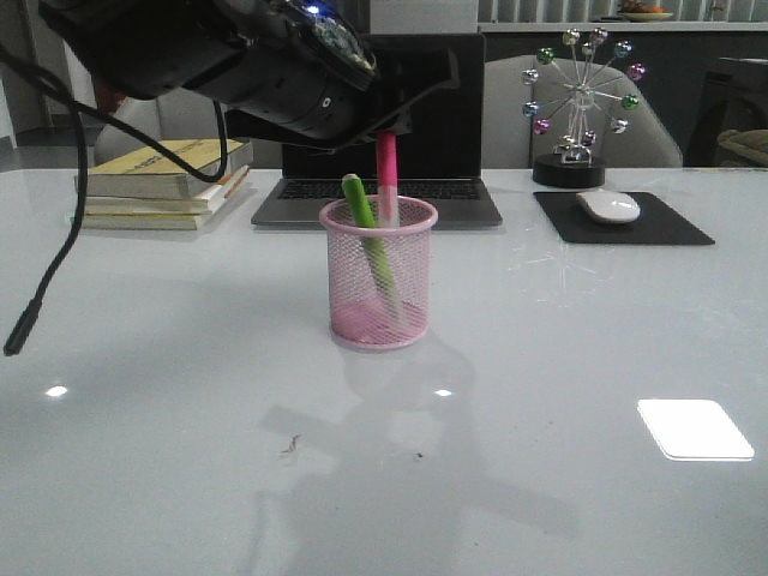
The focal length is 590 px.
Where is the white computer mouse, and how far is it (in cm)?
(607, 207), 70.6 cm
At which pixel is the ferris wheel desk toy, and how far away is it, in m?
(562, 117), 1.120 m
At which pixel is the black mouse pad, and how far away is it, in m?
(574, 217), 0.738 m
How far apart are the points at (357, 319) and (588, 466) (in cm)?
19.1
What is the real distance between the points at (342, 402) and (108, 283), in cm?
31.3
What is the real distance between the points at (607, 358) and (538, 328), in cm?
6.3
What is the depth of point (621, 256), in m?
0.635
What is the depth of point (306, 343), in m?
0.472
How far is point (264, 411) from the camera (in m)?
0.390
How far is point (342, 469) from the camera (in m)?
0.340
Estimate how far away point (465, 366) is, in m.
0.437
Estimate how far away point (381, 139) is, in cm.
45.0
